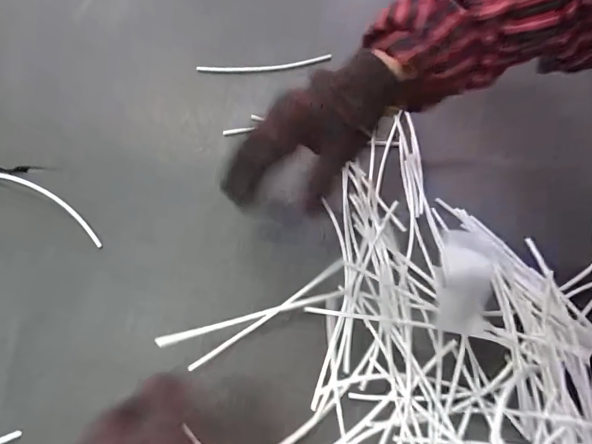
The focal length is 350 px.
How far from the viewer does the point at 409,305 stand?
36.3cm

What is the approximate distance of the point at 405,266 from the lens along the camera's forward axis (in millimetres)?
384

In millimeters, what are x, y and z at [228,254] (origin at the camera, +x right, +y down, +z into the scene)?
(-76, 36, 384)

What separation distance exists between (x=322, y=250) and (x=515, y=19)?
25.6 centimetres

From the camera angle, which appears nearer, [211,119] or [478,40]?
[478,40]

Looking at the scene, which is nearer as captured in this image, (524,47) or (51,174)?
(524,47)

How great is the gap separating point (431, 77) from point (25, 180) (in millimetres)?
432

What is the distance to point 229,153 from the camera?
42.0 centimetres

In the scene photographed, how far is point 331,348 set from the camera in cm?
35.0

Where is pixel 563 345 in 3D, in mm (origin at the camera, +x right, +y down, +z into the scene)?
(265, 123, 372)

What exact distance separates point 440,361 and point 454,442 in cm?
6.8

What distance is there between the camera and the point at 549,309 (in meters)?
0.39

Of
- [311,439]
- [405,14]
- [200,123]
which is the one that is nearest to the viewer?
[405,14]

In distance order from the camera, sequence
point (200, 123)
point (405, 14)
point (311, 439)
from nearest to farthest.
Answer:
point (405, 14) → point (311, 439) → point (200, 123)

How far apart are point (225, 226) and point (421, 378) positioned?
24.6 centimetres

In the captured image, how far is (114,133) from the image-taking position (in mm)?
432

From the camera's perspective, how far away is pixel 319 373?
13.64 inches

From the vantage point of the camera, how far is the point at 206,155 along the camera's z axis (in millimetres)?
426

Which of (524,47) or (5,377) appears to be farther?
(5,377)

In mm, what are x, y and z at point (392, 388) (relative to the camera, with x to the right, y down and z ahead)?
(91, 160, 344)

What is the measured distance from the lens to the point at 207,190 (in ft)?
1.33

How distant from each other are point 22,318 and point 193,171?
26.3 cm

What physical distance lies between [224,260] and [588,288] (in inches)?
16.12
